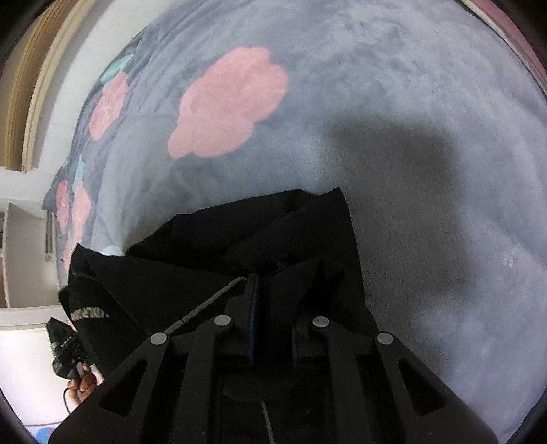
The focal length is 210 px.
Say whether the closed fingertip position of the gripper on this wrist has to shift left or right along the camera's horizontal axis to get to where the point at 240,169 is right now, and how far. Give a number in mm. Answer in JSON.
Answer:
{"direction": "left", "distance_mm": 25}

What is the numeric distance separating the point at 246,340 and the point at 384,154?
0.362 ft

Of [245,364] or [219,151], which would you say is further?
[219,151]

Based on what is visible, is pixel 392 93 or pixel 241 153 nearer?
pixel 392 93

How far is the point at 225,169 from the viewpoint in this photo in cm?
14.6

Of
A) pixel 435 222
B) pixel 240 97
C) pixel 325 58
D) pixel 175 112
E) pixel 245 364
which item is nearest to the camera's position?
pixel 245 364

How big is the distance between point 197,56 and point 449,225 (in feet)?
0.928

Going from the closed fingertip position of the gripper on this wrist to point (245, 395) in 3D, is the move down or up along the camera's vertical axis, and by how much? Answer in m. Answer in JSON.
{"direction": "down", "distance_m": 0.046}

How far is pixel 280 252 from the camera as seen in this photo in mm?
121

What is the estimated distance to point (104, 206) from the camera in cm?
27.7

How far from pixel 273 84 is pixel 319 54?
42mm

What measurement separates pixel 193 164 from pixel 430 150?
17.2 centimetres

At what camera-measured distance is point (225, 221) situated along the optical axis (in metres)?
0.143

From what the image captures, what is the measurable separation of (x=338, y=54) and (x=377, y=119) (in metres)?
0.061

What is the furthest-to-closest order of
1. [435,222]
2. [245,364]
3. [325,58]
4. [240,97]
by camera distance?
1. [240,97]
2. [325,58]
3. [435,222]
4. [245,364]

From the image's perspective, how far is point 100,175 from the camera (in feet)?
0.977

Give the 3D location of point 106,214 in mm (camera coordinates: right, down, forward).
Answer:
(-286, -24, 271)

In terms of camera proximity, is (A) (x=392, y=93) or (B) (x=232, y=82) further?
(B) (x=232, y=82)

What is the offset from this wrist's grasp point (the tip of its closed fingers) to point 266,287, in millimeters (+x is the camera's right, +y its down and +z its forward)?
(-6, -6, -25)

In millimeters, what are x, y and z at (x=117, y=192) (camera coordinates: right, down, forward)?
(-233, -53, 245)

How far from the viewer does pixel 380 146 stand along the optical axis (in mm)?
98

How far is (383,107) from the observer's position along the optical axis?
9.3 cm

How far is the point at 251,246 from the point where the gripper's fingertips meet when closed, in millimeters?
30

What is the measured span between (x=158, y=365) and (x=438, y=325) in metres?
0.134

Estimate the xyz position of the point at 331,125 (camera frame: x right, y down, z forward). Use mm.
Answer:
(33, -61, 110)

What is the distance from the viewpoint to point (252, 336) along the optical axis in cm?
7.1

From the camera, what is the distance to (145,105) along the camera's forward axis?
0.722ft
